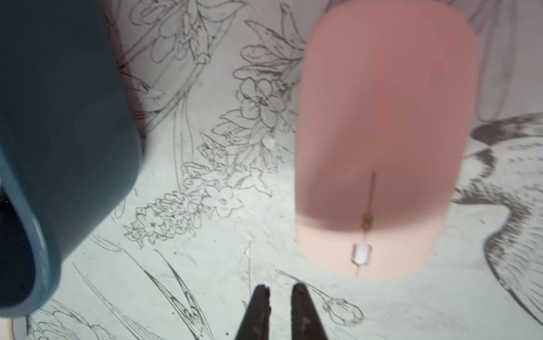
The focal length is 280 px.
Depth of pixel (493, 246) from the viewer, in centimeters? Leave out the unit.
12.4

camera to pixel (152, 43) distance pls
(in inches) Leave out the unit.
4.7

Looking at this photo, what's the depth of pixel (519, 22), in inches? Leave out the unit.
3.4

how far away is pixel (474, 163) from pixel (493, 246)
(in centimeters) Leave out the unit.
4.0

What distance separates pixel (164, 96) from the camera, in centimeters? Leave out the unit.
13.0

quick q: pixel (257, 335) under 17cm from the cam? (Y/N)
Y

